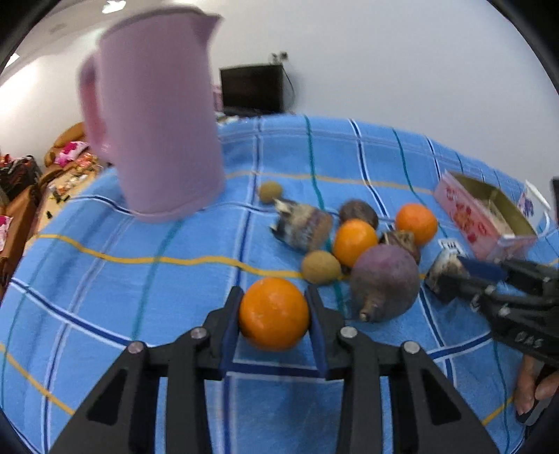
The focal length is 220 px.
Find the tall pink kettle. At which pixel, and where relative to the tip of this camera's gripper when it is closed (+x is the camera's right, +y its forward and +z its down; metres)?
[158, 115], offset (-0.104, 0.018, -0.146)

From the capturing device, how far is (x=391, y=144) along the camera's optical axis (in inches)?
11.37

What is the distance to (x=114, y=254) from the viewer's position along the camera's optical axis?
6.94 inches

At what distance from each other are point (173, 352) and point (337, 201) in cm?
22.1

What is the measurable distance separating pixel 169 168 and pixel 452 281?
27.0 cm

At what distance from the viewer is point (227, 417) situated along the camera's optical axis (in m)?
0.09

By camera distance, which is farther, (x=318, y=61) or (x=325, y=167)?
(x=318, y=61)

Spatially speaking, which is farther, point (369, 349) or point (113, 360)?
point (113, 360)

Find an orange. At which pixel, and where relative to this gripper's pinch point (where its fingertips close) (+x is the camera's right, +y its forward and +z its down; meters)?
[274, 314], offset (0.001, -0.039, -0.001)

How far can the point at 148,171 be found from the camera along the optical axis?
0.18m

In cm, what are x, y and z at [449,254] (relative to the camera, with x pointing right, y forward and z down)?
(14.3, 13.1, 1.2)

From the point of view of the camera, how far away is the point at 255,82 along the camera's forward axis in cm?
142.6

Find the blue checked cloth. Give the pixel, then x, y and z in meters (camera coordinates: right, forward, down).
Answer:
[104, 296], at (-0.150, 0.141, 0.051)

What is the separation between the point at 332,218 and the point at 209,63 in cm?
20.5

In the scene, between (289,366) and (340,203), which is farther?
(340,203)

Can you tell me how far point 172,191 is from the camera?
20.1 centimetres

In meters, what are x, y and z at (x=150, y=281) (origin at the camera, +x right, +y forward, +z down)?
(-0.104, 0.157, 0.036)

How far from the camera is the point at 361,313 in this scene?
0.12 meters

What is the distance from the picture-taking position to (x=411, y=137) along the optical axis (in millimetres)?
295

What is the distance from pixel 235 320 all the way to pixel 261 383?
5.0 centimetres
